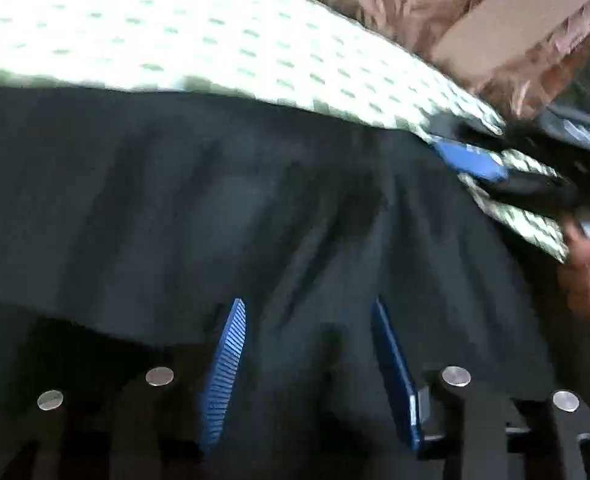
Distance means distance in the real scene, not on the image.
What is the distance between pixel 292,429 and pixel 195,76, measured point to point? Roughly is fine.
~7 in
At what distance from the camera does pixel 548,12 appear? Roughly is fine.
About 12 in.
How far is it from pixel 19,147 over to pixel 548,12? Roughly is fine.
It's about 19 in.
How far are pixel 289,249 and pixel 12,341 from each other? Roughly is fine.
Somewhere around 4 in.
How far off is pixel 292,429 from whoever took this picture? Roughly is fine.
Maybe 5 in.
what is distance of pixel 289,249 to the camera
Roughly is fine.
Roughly 6 in.
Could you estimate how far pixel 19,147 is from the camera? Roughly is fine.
Looks like 5 in.
